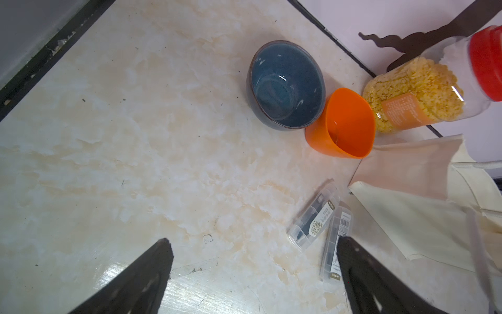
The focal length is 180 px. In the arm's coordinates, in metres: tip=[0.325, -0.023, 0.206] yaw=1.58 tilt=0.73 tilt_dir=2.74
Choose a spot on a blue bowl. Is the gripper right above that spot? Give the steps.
Blue bowl: pixel (285, 85)
Where the gripper would land: (211, 209)
Error right in the picture ≈ 0.130 m
Error up in the picture ≈ 0.214 m
Picture right, in the arm's axes = (cos(yaw), sin(yaw)) = (cos(1.58), sin(1.58)) = (-0.009, 1.000)
Picture up, in the arm's axes = (-sin(yaw), cos(yaw)) = (-1.000, -0.009)
Move = error right × picture right + error up × picture up = 0.130 × (-0.009, 1.000) + 0.214 × (-1.000, -0.009) = (-0.215, 0.128) m
Goal = tip + move = (0.325, -0.023) + (-0.215, 0.128) = (0.110, 0.105) m
Distance to move = √((-0.215)² + 0.128²) = 0.250 m
Lined up (within 0.02 m)? 0.250 ≥ 0.02, so no
